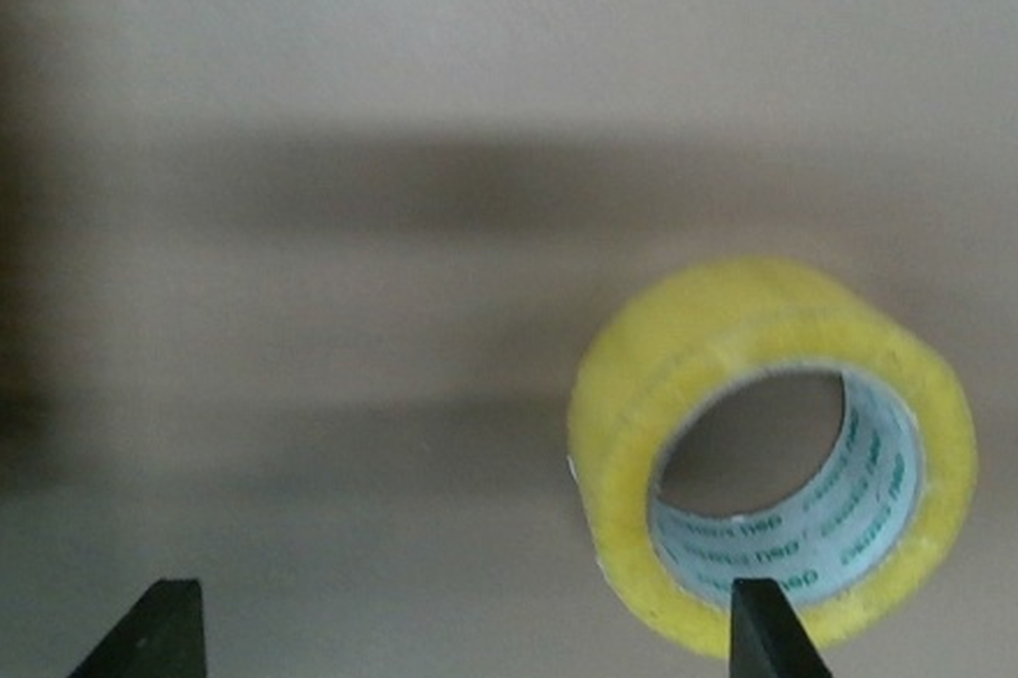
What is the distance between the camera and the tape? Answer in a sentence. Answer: I'd estimate 0.267 m.
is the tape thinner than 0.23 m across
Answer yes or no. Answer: yes
